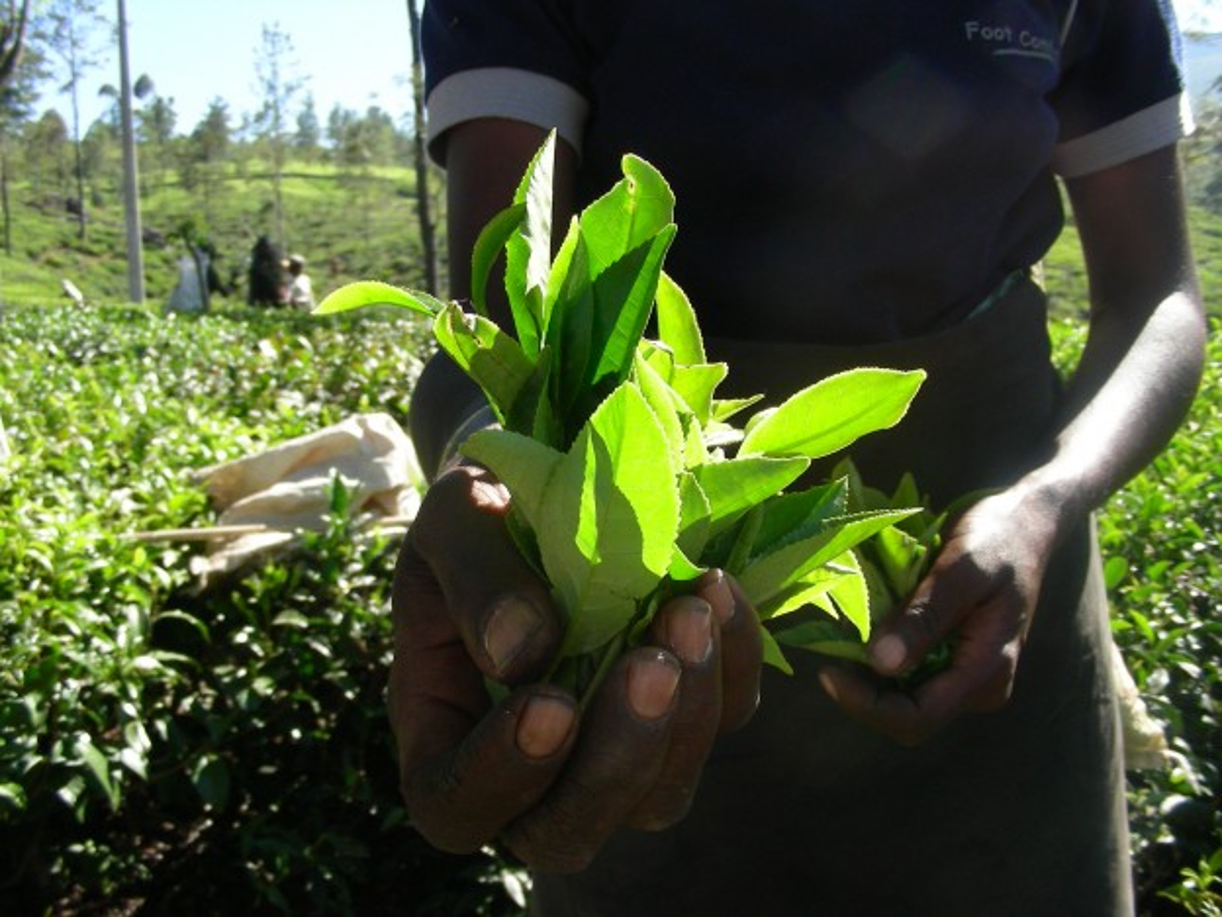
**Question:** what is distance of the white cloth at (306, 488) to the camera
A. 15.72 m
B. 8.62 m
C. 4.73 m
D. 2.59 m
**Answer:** D

